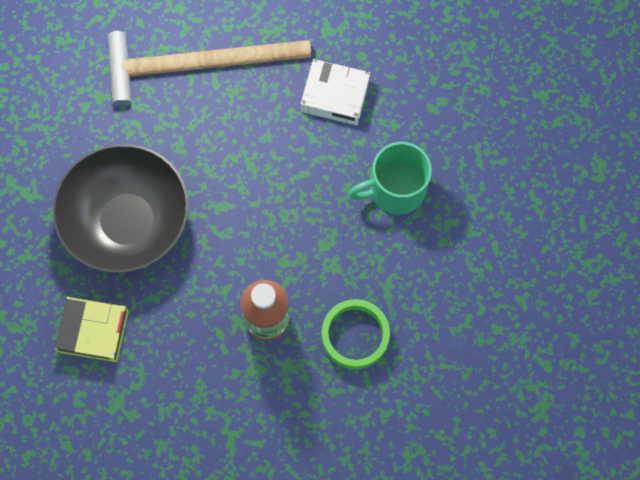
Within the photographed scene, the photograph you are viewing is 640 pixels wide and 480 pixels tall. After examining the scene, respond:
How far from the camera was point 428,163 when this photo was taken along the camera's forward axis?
155.1cm

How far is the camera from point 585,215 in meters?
1.612

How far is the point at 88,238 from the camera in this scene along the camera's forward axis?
62.35 inches

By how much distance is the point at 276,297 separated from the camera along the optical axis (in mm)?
1452

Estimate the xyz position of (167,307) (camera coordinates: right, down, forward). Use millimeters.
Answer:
(-213, 94, 1569)

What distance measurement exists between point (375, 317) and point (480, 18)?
494mm

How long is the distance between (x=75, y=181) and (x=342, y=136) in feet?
1.277

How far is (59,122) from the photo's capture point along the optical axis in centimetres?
164.7

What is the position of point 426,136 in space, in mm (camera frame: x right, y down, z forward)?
(156, -152, 1645)

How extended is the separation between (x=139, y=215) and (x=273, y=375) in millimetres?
301

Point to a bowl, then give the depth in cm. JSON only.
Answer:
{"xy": [120, 208], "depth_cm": 160.6}

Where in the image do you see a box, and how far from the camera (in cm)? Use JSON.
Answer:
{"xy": [335, 92], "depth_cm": 163.2}

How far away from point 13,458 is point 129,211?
1.231ft

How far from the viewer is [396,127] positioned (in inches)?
64.92

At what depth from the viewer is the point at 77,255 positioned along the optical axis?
1535 millimetres

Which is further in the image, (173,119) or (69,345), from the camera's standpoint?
(173,119)

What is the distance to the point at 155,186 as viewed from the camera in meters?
1.606

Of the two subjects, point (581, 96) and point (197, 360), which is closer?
point (197, 360)
